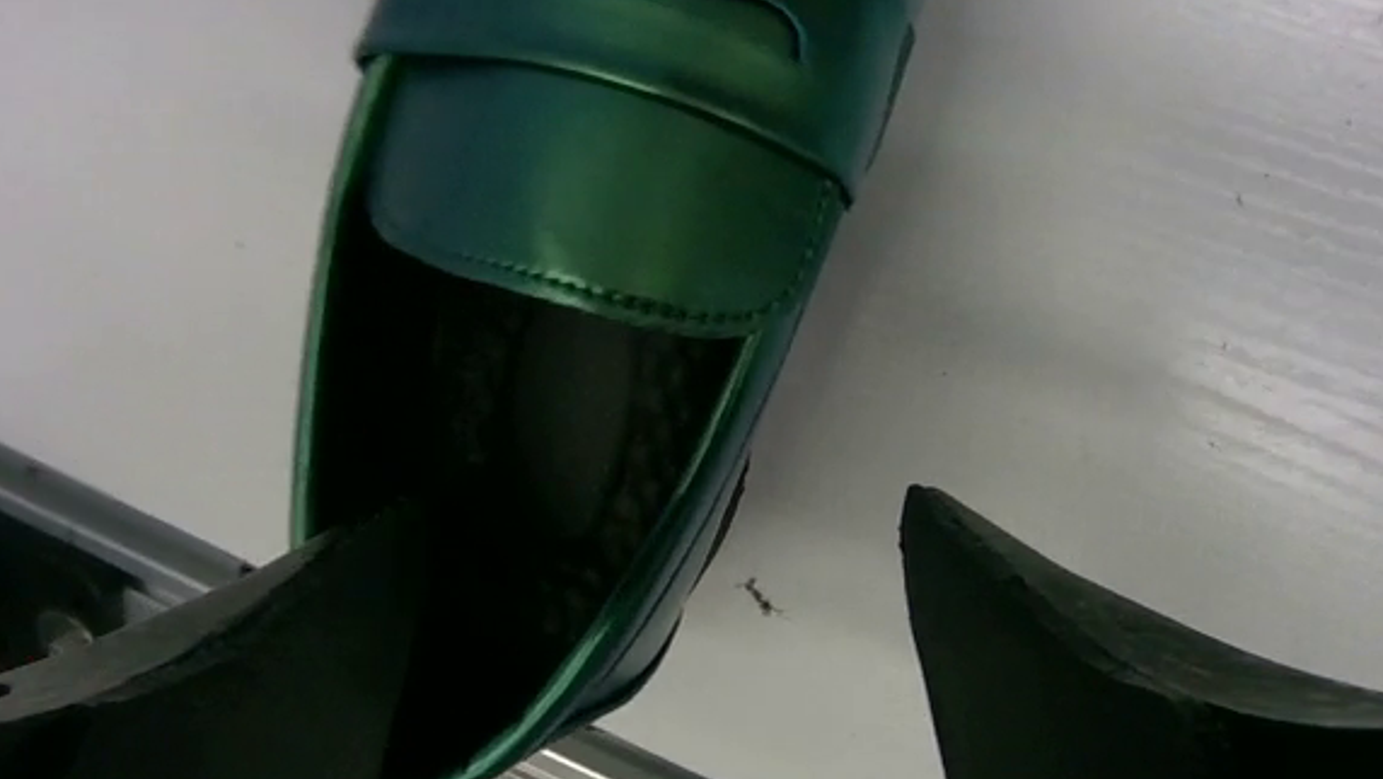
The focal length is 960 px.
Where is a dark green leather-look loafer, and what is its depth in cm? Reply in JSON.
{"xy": [634, 47], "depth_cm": 13.1}
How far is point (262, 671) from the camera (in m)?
0.092
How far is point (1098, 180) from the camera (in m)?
0.193
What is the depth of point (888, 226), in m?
0.210
